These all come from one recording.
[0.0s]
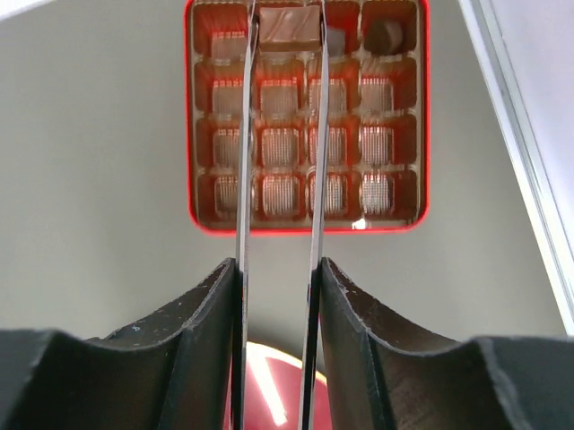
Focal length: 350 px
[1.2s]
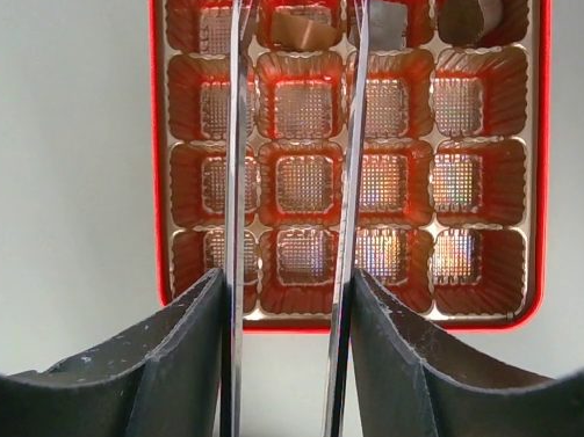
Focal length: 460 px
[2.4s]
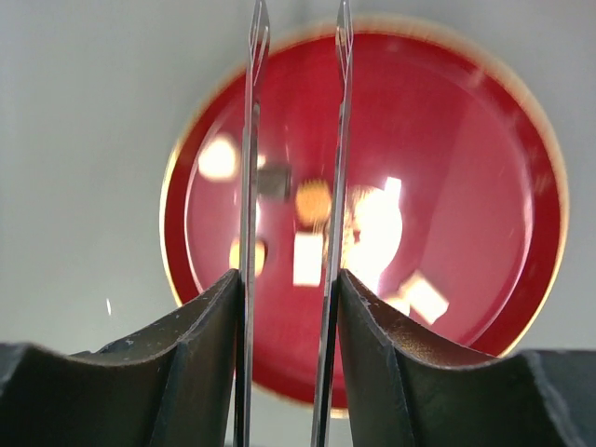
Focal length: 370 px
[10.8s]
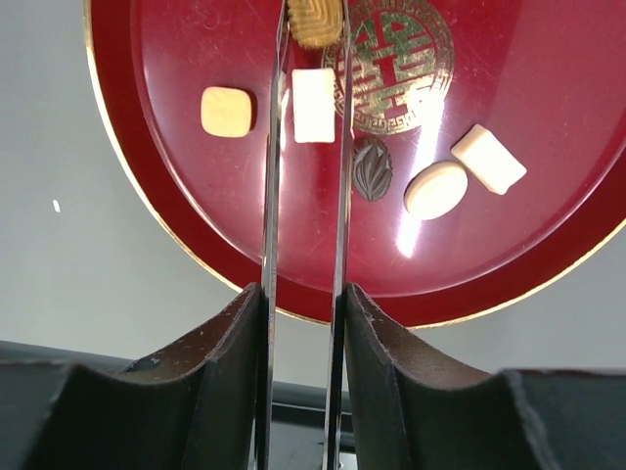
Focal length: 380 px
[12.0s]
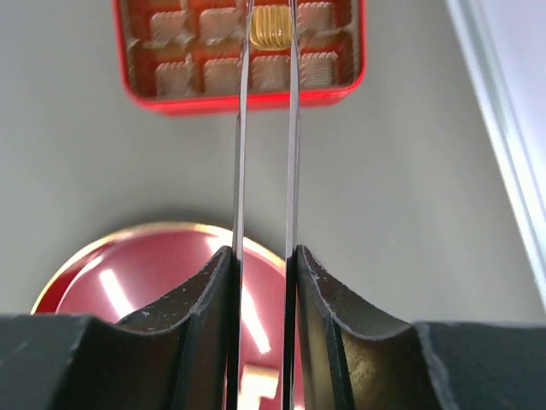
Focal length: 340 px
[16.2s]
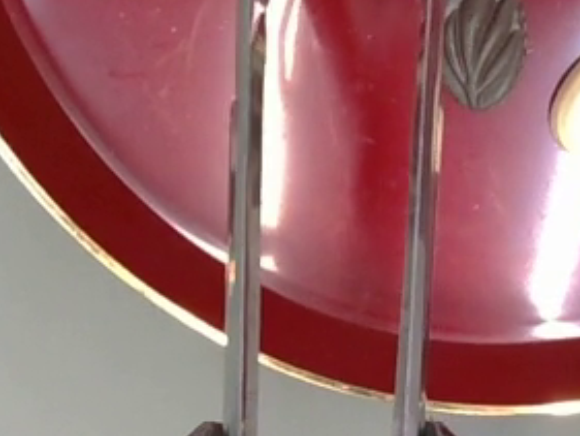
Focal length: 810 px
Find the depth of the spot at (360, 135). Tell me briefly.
About 22.6 centimetres.

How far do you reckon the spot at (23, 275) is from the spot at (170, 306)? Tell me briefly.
About 6.2 centimetres, straight-line.

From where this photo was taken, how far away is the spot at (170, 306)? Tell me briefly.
Roughly 22.2 centimetres.

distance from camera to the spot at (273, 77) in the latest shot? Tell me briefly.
Roughly 22.5 centimetres.

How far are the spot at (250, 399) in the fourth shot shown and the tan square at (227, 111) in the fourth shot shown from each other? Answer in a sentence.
It comes to 15.9 centimetres.

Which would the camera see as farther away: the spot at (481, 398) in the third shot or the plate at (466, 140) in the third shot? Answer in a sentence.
I think the plate at (466, 140) in the third shot.

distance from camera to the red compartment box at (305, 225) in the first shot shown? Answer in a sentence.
I'd say 27.1 centimetres.

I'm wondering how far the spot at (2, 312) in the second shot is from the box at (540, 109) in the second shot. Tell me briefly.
approx 32.4 centimetres

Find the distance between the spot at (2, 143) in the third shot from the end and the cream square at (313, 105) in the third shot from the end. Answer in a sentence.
They're about 20.1 centimetres apart.

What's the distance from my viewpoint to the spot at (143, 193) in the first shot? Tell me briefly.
Somewhere near 32.1 centimetres.

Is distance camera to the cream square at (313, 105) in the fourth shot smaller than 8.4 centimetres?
Nope

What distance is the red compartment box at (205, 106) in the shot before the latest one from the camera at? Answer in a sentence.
The camera is 26.2 centimetres from the red compartment box at (205, 106) in the shot before the latest one.

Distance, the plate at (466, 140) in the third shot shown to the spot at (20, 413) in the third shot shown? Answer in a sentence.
It's about 30.2 centimetres.

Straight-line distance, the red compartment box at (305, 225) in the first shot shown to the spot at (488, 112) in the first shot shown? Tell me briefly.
Around 20.4 centimetres, point to point.

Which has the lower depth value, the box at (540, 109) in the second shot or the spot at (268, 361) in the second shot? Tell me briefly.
Going with the box at (540, 109) in the second shot.

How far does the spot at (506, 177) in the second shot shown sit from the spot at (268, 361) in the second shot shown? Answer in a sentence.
I get 17.1 centimetres.

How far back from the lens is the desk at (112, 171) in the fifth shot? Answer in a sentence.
Its depth is about 31.3 centimetres.

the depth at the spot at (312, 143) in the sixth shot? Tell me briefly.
22.9 centimetres from the camera.

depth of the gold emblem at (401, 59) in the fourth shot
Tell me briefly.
Approximately 20.4 centimetres.

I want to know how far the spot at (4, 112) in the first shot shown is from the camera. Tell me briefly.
Approximately 31.7 centimetres.

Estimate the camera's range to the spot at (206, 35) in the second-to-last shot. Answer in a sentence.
I'd estimate 29.1 centimetres.

